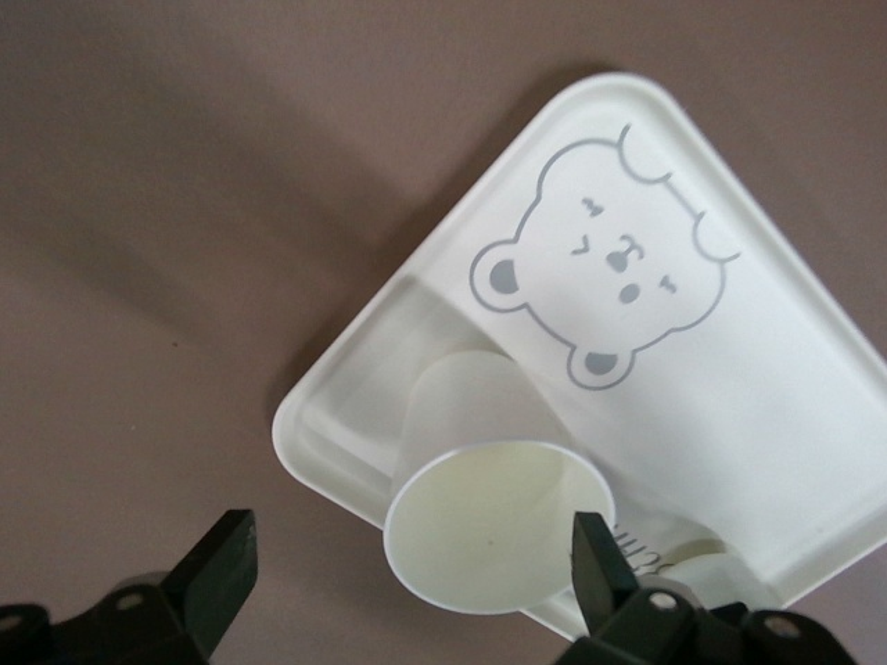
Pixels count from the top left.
The lateral shift required before the jaws line up with the white cup at pixel x=506, y=550 is 33mm right.
For the fingertips to be even with the white cup at pixel x=506, y=550, the arm must advance 38mm.
Looking down the gripper's axis, the fingertips are behind the tray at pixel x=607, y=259 by 70mm.
Taken left-right from the claw, the tray is located 77mm right.
The gripper, to aim squarely at the white cup at pixel x=506, y=550, must move in the image down.
